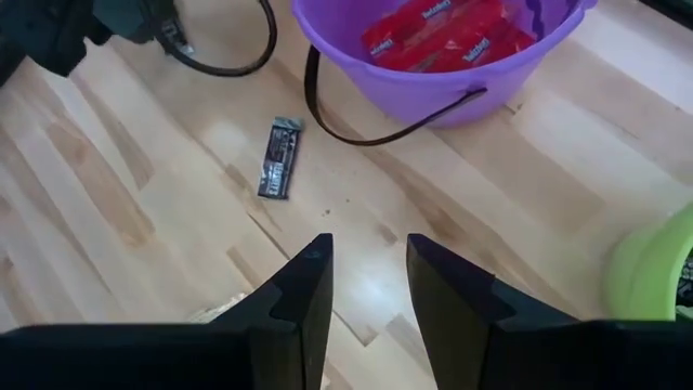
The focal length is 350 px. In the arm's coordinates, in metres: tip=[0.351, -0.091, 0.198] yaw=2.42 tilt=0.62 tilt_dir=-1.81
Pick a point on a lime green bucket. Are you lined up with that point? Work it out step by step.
Lime green bucket: at (651, 255)
Spot straight below the gripper: (433, 255)
Offset right in the image: about 0.115 m
Offset up in the image: about 0.000 m
Image right, in the arm's axes = (cos(yaw), sin(yaw)) = (cos(2.42), sin(2.42)) = (-0.751, 0.661)
Image up, in the arm's axes = (-sin(yaw), cos(yaw)) = (-0.661, -0.751)
Move = offset right * image right + offset up * image up = 0.115 * (-0.751, 0.661) + 0.000 * (-0.661, -0.751) = (-0.086, 0.076) m
Goal = tip + move = (0.351, -0.091) + (-0.086, 0.076) = (0.265, -0.015) m
Distance to move = sqrt((-0.086)^2 + 0.076^2) = 0.115 m
Lined up (within 0.02 m)? 0.115 >= 0.02, so no
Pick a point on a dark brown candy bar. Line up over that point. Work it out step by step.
Dark brown candy bar: at (287, 126)
Spot straight below the gripper: (433, 255)
Offset right in the image: about -0.130 m
Offset up in the image: about 0.124 m
Image right, in the arm's axes = (cos(yaw), sin(yaw)) = (cos(2.42), sin(2.42)) = (-0.751, 0.661)
Image up, in the arm's axes = (-sin(yaw), cos(yaw)) = (-0.661, -0.751)
Move = offset right * image right + offset up * image up = -0.130 * (-0.751, 0.661) + 0.124 * (-0.661, -0.751) = (0.016, -0.179) m
Goal = tip + move = (0.351, -0.091) + (0.016, -0.179) = (0.367, -0.270) m
Distance to move = sqrt(0.016^2 + (-0.179)^2) = 0.180 m
Lined up to begin with (within 0.02 m)? 0.180 >= 0.02, so no
